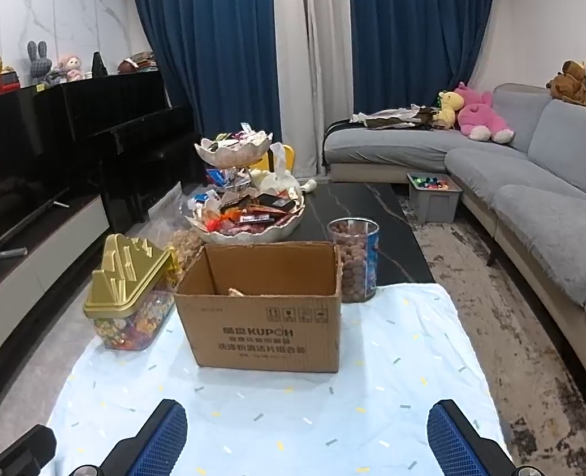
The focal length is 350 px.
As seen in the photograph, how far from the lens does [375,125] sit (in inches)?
87.42

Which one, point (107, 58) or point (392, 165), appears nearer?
point (392, 165)

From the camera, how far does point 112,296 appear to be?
21.64 inches

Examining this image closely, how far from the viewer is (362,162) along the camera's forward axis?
82.69 inches

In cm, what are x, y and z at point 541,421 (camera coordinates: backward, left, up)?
(-71.0, -72.1, -49.1)

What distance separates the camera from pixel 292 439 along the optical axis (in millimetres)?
403

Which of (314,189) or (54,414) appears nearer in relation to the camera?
(54,414)

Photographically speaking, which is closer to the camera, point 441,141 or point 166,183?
point 441,141

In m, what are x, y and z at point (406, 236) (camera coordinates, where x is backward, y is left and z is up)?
(-0.908, -0.304, 0.011)

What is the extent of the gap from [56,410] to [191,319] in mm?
322

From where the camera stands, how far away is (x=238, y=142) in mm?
803

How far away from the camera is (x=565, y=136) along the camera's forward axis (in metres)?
1.48

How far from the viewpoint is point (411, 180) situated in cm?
193.0

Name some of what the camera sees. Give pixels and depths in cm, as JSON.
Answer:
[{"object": "light blue cloth", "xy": [279, 436], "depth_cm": 41.0}, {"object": "gold lid", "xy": [129, 291], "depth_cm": 57.1}, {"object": "open cardboard box", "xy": [265, 308], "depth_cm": 45.7}, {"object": "small grey bin", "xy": [433, 192], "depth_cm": 181.6}]

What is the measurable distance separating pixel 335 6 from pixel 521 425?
2.94 m

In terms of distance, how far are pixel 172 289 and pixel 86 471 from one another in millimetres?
669

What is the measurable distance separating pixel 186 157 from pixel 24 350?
6.082ft

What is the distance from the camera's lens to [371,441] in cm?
38.7
